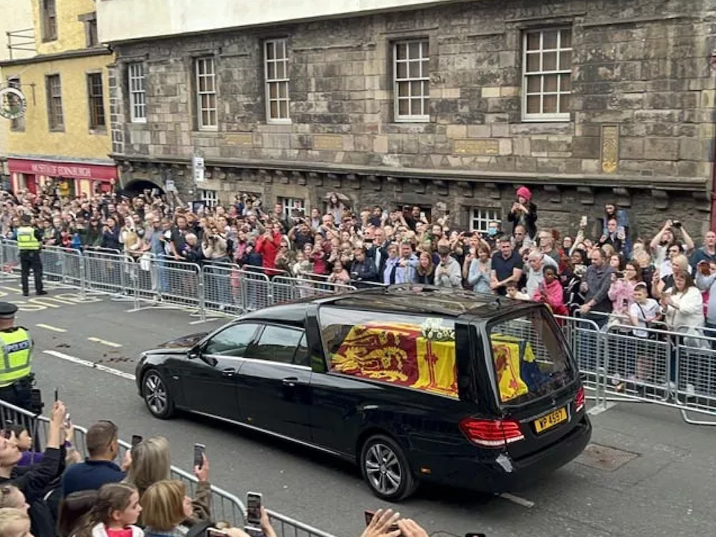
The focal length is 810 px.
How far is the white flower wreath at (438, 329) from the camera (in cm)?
705.1
